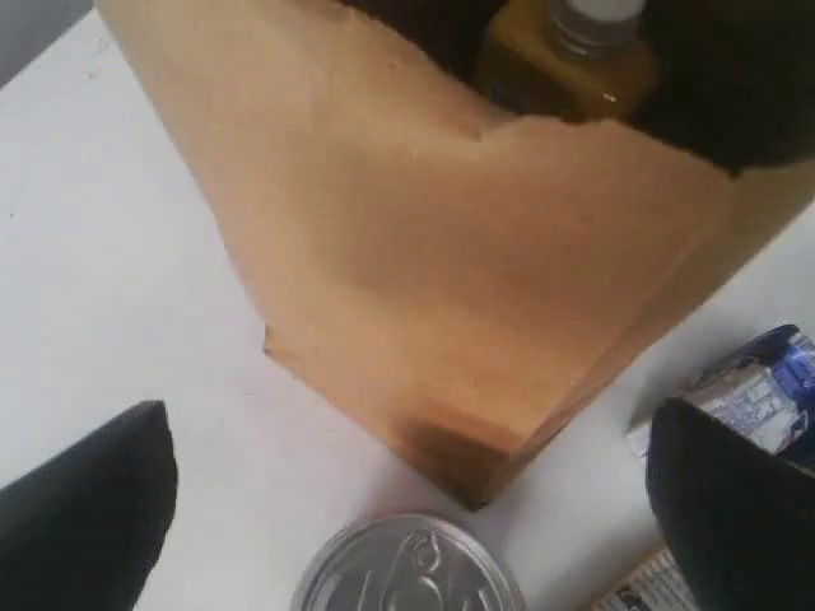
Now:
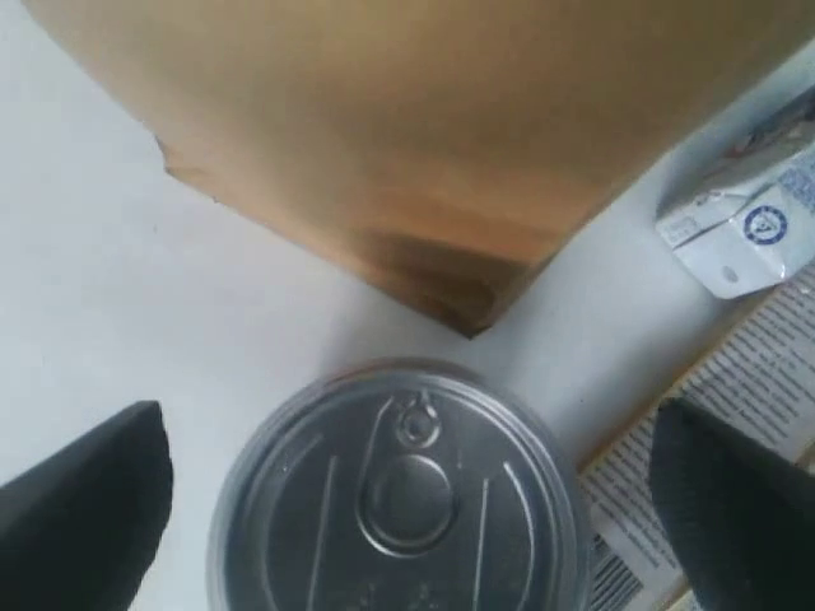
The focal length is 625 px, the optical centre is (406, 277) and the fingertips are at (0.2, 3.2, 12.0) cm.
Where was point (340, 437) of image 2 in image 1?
[374, 558]
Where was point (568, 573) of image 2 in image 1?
out of view
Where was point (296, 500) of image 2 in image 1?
[342, 601]
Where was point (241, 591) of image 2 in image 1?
out of view
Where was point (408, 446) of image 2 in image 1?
[418, 569]
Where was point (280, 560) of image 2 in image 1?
out of view
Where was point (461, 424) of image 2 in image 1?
[453, 558]
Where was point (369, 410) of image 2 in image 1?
[396, 541]
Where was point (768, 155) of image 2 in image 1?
[707, 392]
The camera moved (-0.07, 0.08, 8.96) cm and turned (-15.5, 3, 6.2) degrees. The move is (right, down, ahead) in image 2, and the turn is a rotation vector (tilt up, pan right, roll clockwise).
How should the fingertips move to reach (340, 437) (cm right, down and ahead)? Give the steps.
Match in image 1: (374, 558)
Lens distortion: small
With the camera's turn undone = (374, 558) rotated by (15.5, -3, -6.2) degrees = (364, 377)
Disparity in y = 377 - 437 = -60 px
Pixels from centre = 377 - 277 = 100 px
Depth = (focal length * move down - pixels from centre * move ahead) / disparity = (625 * 0.08 - 100 * 8.96) / (-60) = (50 - 896) / (-60) = -846 / (-60) = 14.1 cm
Right of the camera = (x - centre x) * depth / focal length = (340 - 406) * 14.1 / 625 = -1.5 cm
Down from the camera = (y - centre y) * depth / focal length = (437 - 277) * 14.1 / 625 = 3.6 cm
From the fingertips = (right, down, depth) - fingertips = (-1.5, 3.6, 14.1) - (0.2, 3.2, 12.0) = (-1.7, 0.4, 2.1) cm
Would the fingertips close on that exact spot? no
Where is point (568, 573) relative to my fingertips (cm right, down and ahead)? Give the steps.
Match in image 1: out of view, so can't triangulate
Depth by eye: about 13.1 cm
Right of the camera = (x - centre x) * depth / focal length = (568 - 406) * 13.1 / 625 = 3.4 cm
Down from the camera = (y - centre y) * depth / focal length = (573 - 277) * 13.1 / 625 = 6.2 cm
From the fingertips = (right, down, depth) - fingertips = (3.4, 6.2, 13.1) - (0.2, 3.2, 12.0) = (3.2, 3.0, 1.1) cm
Would the fingertips close on that exact spot? no
